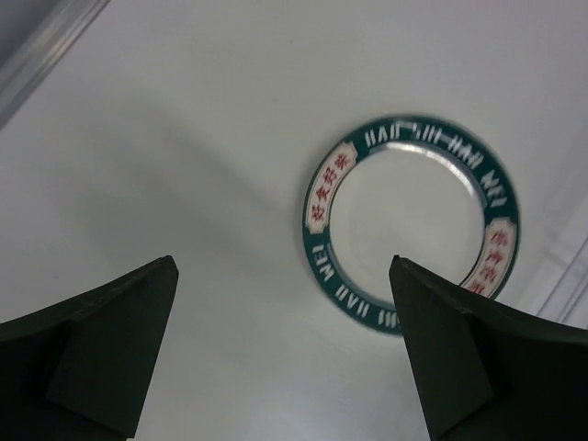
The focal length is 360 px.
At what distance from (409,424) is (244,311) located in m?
0.166

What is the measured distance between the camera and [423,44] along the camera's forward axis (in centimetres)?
31.1

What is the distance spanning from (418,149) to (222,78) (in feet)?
0.574

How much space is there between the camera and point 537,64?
317mm

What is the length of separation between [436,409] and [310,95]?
0.258 metres

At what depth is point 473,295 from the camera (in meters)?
0.100

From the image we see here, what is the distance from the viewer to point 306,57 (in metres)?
0.305

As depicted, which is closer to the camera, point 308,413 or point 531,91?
point 308,413

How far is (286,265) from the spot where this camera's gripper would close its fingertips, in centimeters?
14.7

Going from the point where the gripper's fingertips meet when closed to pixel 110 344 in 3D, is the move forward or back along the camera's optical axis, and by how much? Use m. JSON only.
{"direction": "back", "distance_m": 0.051}

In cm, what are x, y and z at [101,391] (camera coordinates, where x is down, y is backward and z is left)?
(4.5, -9.4, 5.2)

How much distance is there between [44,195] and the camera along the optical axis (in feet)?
0.944

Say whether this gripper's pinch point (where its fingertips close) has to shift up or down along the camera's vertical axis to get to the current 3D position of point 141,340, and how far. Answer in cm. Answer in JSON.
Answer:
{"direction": "down", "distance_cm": 2.0}

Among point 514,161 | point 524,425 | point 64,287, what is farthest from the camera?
point 514,161

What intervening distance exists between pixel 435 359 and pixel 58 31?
36.5 centimetres

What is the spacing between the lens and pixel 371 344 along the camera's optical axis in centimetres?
29.7

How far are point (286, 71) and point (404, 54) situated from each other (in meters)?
0.104

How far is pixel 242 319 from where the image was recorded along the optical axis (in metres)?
0.292

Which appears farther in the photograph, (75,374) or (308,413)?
(308,413)

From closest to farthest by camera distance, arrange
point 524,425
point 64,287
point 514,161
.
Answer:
point 524,425
point 64,287
point 514,161

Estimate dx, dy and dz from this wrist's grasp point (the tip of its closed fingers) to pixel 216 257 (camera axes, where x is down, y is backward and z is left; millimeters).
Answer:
(11, -143, 59)

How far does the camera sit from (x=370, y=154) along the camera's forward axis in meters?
0.301

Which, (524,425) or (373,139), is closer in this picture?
(524,425)

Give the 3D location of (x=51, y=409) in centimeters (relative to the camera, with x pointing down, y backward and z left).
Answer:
(4.0, -7.5, 5.2)

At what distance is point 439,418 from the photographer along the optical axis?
0.102 meters

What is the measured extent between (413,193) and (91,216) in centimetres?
26.6

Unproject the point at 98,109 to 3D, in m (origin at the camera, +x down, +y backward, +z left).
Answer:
(-0.091, -0.293, 0.163)
